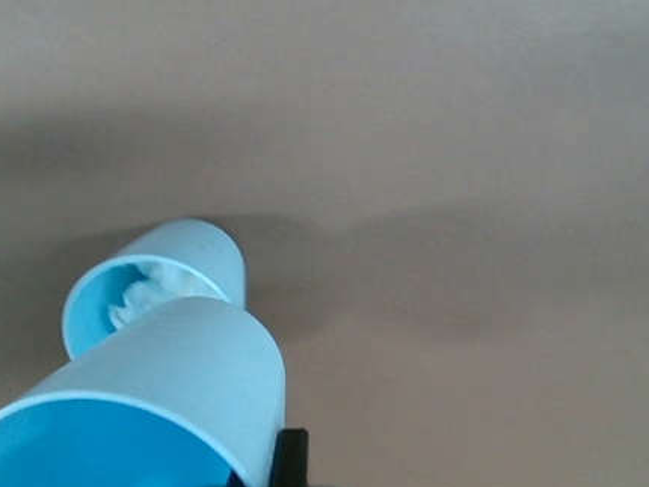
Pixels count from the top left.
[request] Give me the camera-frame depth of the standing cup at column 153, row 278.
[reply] about 262 mm
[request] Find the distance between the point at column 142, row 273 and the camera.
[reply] about 266 mm
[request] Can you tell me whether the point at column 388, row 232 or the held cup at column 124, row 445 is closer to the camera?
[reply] the held cup at column 124, row 445
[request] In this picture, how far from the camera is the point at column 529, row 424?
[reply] about 354 mm
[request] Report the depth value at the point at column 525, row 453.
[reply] about 361 mm
